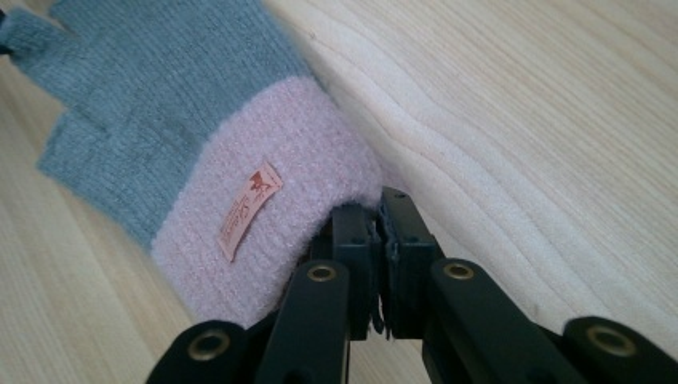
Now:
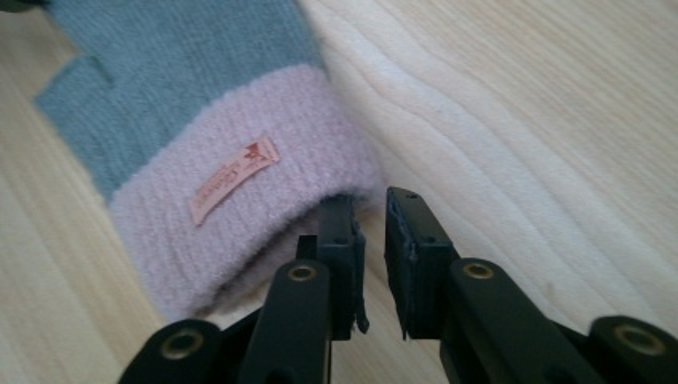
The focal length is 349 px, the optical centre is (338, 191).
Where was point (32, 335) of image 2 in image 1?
[84, 337]
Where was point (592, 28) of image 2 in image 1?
[573, 85]
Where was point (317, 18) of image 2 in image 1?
[338, 69]
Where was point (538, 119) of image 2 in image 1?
[527, 162]
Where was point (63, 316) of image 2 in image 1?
[110, 321]
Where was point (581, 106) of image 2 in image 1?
[564, 152]
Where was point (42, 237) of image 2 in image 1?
[94, 251]
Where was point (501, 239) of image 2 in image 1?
[494, 265]
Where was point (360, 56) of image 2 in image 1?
[375, 103]
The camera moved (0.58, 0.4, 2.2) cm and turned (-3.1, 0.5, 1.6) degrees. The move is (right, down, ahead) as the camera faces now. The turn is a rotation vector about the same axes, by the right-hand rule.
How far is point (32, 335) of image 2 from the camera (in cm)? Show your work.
Same point in image 1: (84, 337)
Lens distortion: small
Without the rotation = (84, 337) rotated by (3.1, -0.5, -1.6) degrees = (89, 323)
Shift in x = 89 − 32 = 57 px
Pixels from centre = 89 − 338 = -249 px
Depth = (focal length × move right − pixels from centre × move ahead) / shift = (349 × 0.58 − (-249) × 2.2) / 57 = (202.42 − (-547.8)) / 57 = 750.22 / 57 = 13.2 cm
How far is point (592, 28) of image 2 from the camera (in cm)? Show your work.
Same point in image 1: (573, 85)
Lens distortion: small
Without the rotation = (573, 85) rotated by (3.1, -0.5, -1.6) degrees = (570, 58)
Shift in y = 58 − 28 = 30 px
Pixels from centre = 58 − 191 = -133 px
Depth = (focal length × move down − pixels from centre × move ahead) / shift = (349 × 0.4 − (-133) × 2.2) / 30 = (139.6 − (-292.6)) / 30 = 432.2 / 30 = 14.4 cm
